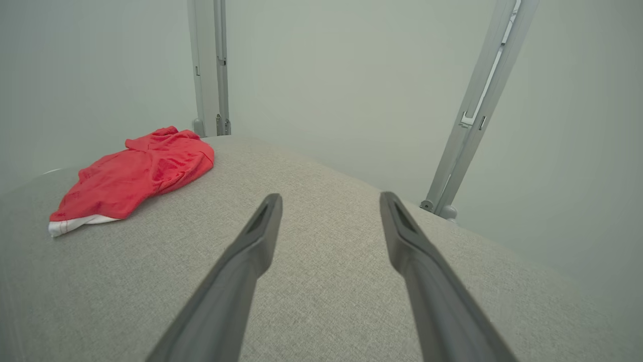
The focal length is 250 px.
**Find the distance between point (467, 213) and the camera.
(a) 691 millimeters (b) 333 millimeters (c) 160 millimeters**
(a) 691 millimeters

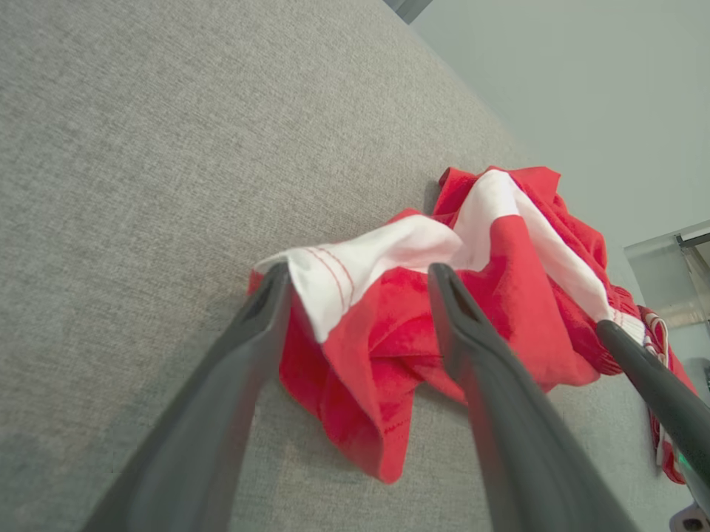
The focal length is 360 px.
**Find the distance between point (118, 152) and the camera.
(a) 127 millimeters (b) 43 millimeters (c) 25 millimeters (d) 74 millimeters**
(a) 127 millimeters

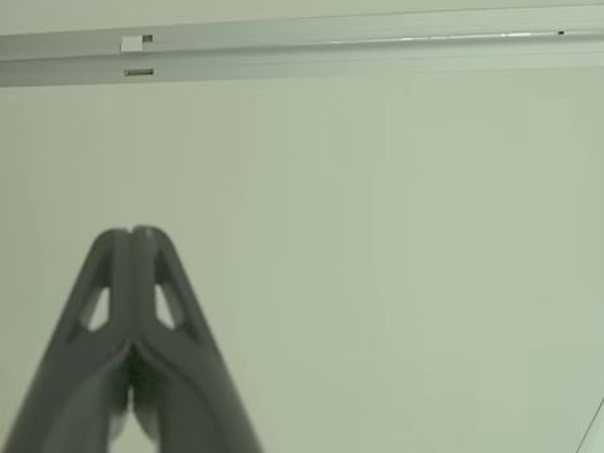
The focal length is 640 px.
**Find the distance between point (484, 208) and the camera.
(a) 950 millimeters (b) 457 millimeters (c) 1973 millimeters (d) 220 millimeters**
(a) 950 millimeters

